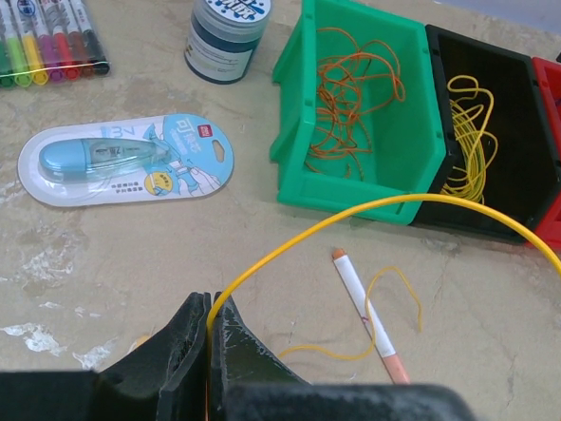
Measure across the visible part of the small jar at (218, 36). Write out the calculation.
Real size ~ 5.9 cm
Opposite edges: (189, 31), (257, 44)
Apparent size = sqrt((257 - 189)**2 + (44 - 31)**2) = 69 px
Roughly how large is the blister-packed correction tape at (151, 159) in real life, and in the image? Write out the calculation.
Real size ~ 16.9 cm
Opposite edges: (18, 170), (232, 151)
Apparent size = sqrt((232 - 18)**2 + (170 - 151)**2) = 215 px
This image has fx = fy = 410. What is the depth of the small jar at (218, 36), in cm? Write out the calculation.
Distance = focal length * real size / apparent size = 410 * 5.9 / 69 = 35.1 cm
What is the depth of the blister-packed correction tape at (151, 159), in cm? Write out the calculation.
Distance = focal length * real size / apparent size = 410 * 16.9 / 215 = 32.2 cm
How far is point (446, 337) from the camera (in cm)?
34.8
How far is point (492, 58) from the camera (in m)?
0.389
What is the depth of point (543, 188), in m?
0.355
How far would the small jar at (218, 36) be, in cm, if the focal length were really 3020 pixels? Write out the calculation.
Distance = focal length * real size / apparent size = 3020 * 5.9 / 69 = 258.2 cm
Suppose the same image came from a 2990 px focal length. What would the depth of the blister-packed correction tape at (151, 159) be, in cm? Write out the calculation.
Distance = focal length * real size / apparent size = 2990 * 16.9 / 215 = 235.0 cm
